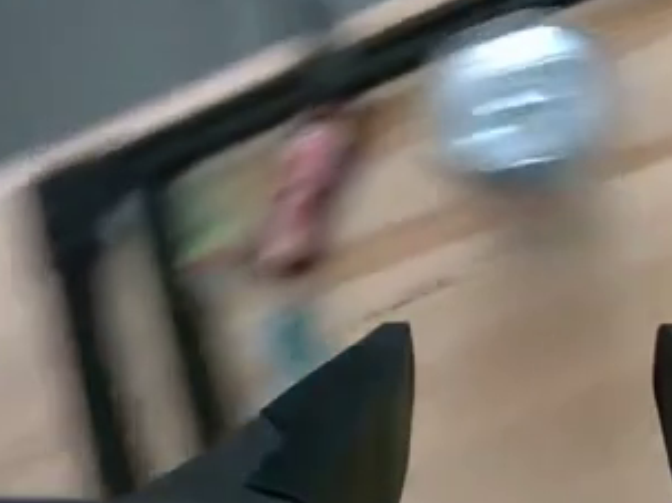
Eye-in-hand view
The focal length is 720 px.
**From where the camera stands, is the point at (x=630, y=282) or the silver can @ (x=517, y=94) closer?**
The silver can @ (x=517, y=94).

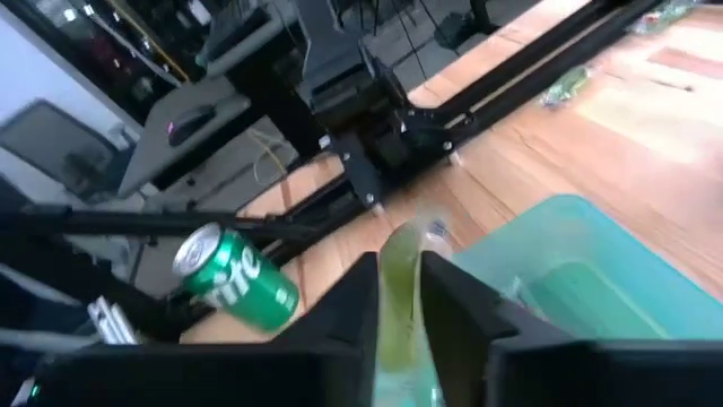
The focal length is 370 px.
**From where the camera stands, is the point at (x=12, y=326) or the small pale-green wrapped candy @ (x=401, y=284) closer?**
The small pale-green wrapped candy @ (x=401, y=284).

